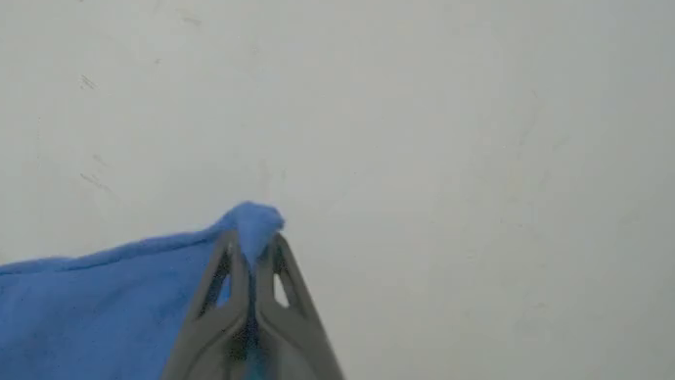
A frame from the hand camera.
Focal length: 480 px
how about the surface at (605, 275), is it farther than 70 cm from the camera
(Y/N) N
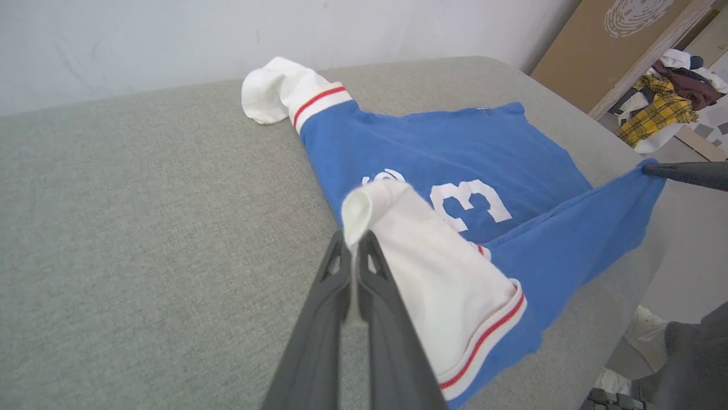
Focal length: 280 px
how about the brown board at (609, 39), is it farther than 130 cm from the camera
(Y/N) N
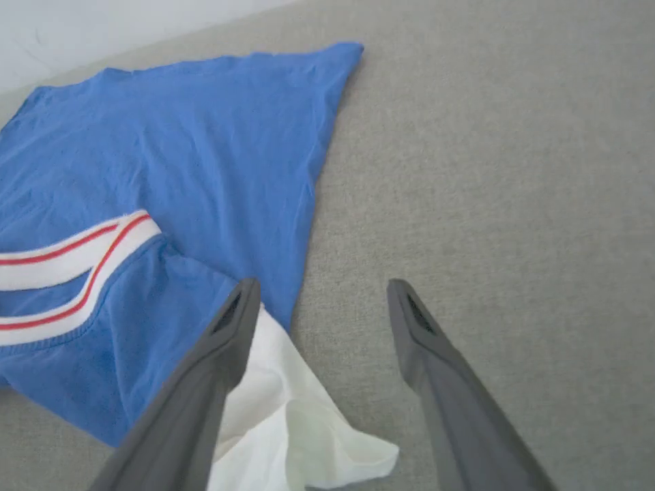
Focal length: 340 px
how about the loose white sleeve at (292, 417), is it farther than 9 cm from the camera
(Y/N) Y
